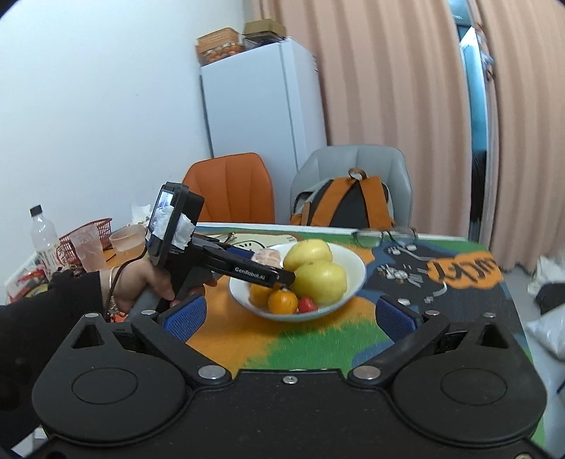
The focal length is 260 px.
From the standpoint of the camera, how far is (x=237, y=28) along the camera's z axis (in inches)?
56.51

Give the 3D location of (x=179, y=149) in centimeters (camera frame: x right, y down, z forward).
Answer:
(-55.5, -41.9, 119.6)

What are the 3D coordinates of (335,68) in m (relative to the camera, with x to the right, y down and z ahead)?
(0.277, -1.008, 1.371)

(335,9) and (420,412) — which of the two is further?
(335,9)

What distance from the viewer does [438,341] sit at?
0.232 ft

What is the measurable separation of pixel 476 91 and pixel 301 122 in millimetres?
1124

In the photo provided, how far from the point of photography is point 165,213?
0.240m

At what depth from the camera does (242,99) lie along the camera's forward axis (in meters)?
1.193

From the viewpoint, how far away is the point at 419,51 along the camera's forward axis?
112.9cm

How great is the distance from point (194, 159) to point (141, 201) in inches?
15.76

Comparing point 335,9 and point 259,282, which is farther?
point 335,9

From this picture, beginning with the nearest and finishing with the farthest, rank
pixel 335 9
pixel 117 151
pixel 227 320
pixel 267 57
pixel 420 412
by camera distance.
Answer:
pixel 420 412, pixel 227 320, pixel 117 151, pixel 267 57, pixel 335 9

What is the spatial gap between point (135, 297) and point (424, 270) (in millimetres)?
440

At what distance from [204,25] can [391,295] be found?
169.6 cm

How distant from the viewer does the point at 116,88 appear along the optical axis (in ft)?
2.628

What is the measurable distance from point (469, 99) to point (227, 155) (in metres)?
1.478

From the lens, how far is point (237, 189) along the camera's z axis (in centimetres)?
125.9

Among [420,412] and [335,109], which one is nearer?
[420,412]

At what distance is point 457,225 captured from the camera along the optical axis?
140.7 cm

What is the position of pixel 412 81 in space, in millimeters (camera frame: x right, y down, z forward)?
(711, -883, 1229)

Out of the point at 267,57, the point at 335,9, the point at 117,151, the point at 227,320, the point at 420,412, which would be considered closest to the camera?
the point at 420,412

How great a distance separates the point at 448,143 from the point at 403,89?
1.341ft

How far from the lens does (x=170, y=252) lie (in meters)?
0.259
